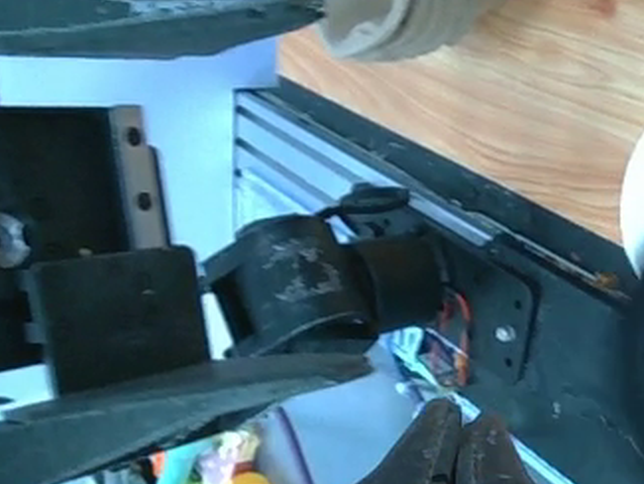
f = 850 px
Question: what is distance of pixel <2, 127> to the camera
Answer in metres.
Answer: 0.262 m.

Question: Pixel <633, 42> is how far from pixel <395, 296> in metres?
Answer: 0.210 m.

Question: From where this photo was taken, how far away is pixel <454, 239> in metres?
Answer: 0.549 m.

Question: Which lies at the greater depth: pixel <633, 42> or pixel <104, 467>?
Answer: Pixel <633, 42>.

Question: the depth at pixel <213, 44> in metres?
Answer: 0.242 m.

Question: camera to pixel <407, 356> distance pls
Answer in metres.
Answer: 0.621 m.

Question: Pixel <2, 127> and pixel <104, 467>: distance in metres?
Answer: 0.099 m.

Question: How far off is pixel <395, 296> from whoever took this picture in metres?
Answer: 0.530 m.

